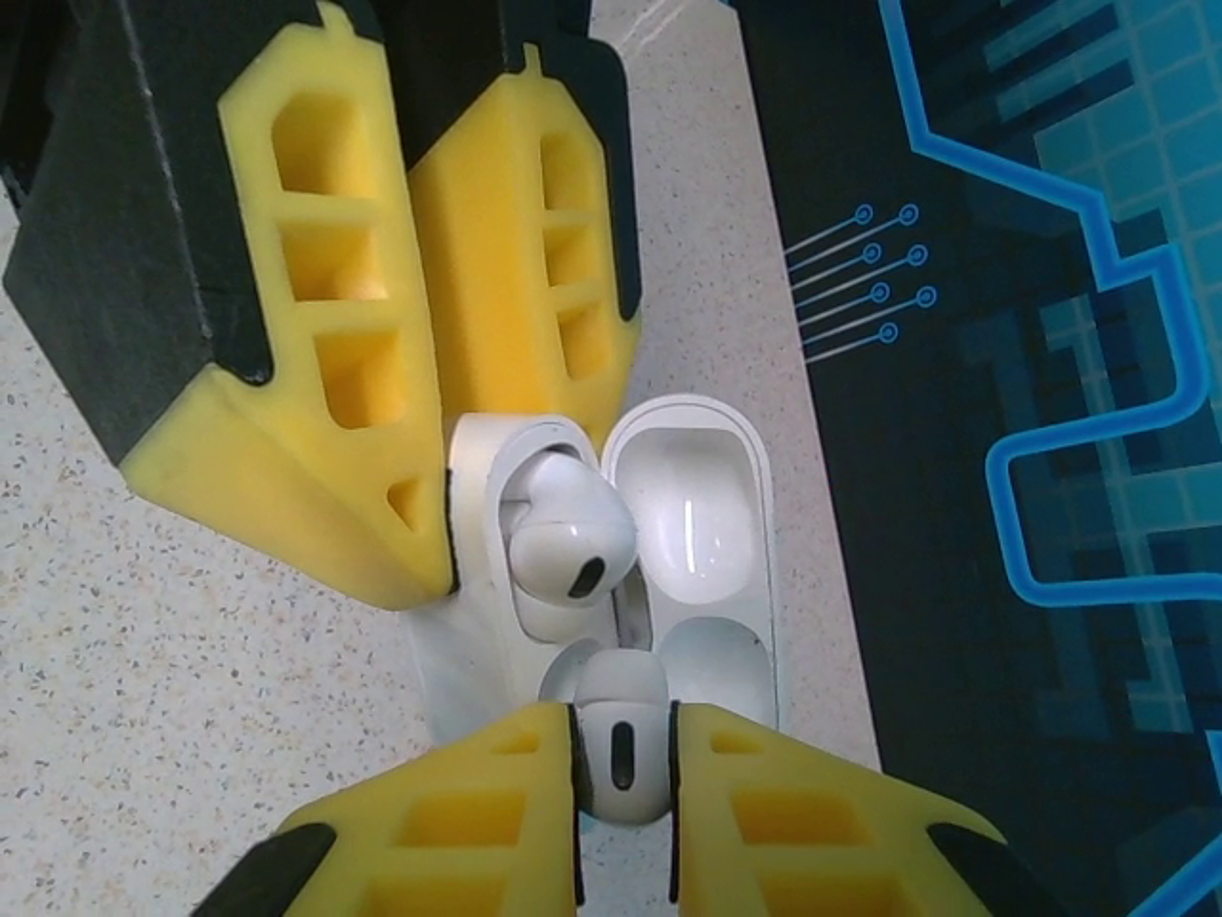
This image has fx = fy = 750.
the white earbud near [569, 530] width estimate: 17 mm
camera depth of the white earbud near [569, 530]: 85 mm
